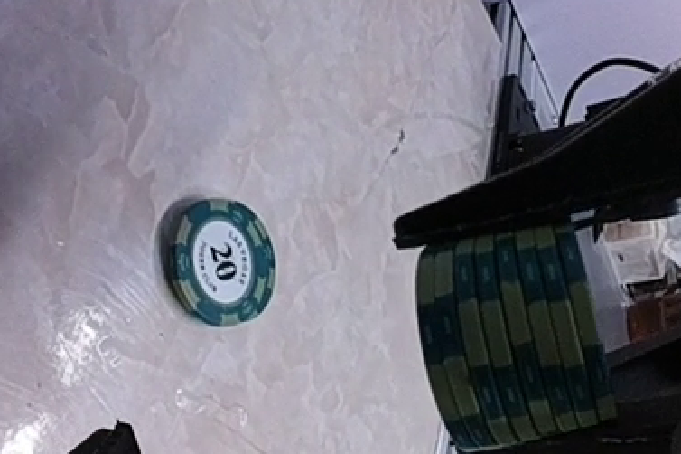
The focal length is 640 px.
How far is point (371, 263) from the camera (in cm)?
28.0
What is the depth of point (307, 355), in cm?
22.6
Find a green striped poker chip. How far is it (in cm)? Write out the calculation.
Position in the image: (223, 268)
Opposite edges: (223, 199), (223, 324)
Span in pixels = 324 - 199 = 125 px
Actual span ≈ 3.9 cm
Depth = focal length * actual span / span in pixels = 640 * 3.9 / 125 = 20.0 cm
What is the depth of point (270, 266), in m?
0.21
